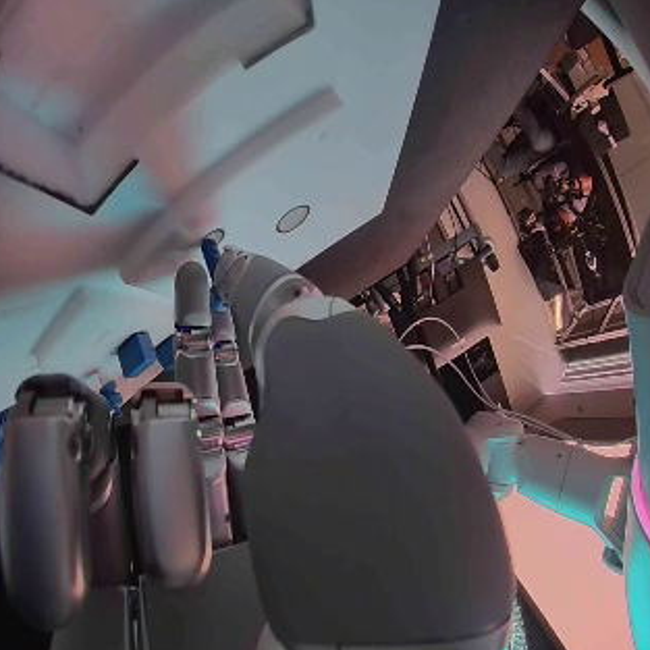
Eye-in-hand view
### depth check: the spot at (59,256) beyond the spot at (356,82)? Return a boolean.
false

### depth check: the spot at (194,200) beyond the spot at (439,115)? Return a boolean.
false

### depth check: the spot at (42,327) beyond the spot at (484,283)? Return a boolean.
false

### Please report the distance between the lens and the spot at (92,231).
The spot at (92,231) sits about 0.079 m away.

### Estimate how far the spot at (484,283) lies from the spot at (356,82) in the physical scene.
Looks like 1.616 m.

